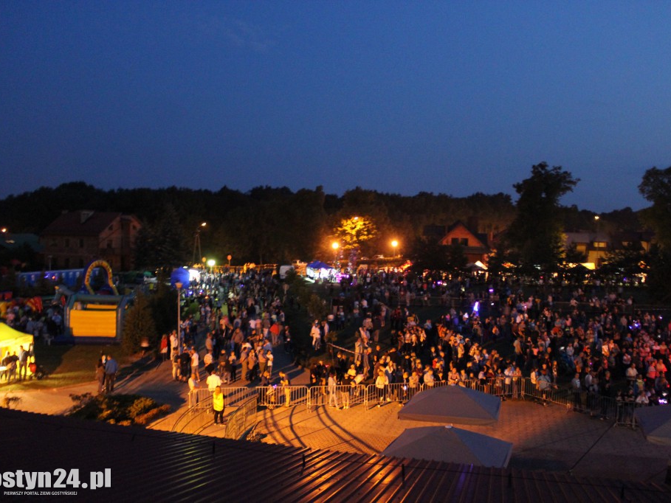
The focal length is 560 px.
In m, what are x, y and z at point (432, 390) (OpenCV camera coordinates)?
(2.11, 3.03, 12.25)

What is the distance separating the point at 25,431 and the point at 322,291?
2725cm

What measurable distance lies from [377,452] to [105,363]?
9.10 metres

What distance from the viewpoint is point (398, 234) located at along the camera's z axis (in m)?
74.8

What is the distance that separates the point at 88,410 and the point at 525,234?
119 feet

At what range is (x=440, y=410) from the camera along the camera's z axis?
38.3 feet

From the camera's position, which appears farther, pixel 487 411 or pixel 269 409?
pixel 269 409

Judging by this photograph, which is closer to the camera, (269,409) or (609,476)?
(609,476)

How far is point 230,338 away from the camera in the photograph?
21.3m

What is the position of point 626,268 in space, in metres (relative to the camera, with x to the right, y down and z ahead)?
(17.89, 1.02, 34.42)

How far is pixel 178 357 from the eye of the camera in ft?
57.6

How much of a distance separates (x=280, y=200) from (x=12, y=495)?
237 ft

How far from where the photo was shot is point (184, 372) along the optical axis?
57.1 ft

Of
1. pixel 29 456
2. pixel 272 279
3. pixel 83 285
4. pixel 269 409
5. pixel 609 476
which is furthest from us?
pixel 272 279

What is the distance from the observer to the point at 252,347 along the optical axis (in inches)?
734

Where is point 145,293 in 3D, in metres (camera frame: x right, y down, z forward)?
(-10.00, 2.20, 29.89)

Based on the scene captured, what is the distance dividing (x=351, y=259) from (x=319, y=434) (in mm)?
45543

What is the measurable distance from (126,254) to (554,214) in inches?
1758

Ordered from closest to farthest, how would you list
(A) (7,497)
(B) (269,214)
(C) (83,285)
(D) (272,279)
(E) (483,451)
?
(A) (7,497), (E) (483,451), (C) (83,285), (D) (272,279), (B) (269,214)

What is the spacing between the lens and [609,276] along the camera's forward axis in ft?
113

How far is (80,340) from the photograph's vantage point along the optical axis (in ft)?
74.1

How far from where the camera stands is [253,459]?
7235 millimetres

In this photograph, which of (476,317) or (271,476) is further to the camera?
(476,317)
